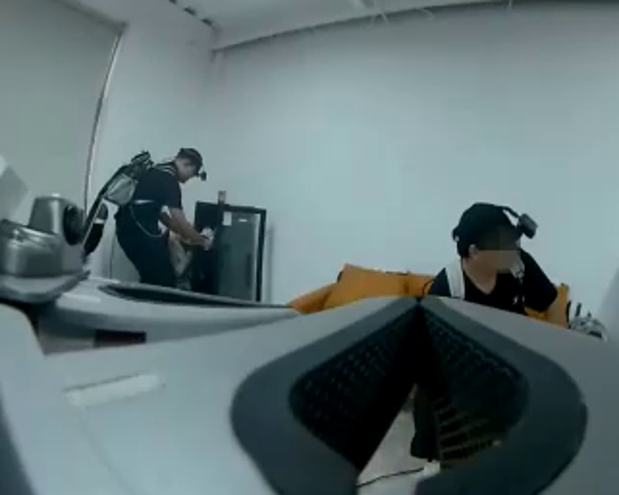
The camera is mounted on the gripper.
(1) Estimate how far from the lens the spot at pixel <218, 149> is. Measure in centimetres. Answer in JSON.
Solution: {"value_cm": 292}
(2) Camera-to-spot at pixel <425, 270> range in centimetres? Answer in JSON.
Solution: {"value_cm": 187}
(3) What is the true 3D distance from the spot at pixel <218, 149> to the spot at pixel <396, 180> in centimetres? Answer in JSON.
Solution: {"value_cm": 189}
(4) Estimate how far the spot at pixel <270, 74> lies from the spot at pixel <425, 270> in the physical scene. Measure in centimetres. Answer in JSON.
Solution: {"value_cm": 220}
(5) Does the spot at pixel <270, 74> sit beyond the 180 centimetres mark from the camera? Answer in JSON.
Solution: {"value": true}
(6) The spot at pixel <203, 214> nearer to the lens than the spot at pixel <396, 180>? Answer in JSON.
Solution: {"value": false}
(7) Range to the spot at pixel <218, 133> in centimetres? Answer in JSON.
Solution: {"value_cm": 292}
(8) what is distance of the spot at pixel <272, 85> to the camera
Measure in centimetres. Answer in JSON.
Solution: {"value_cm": 248}
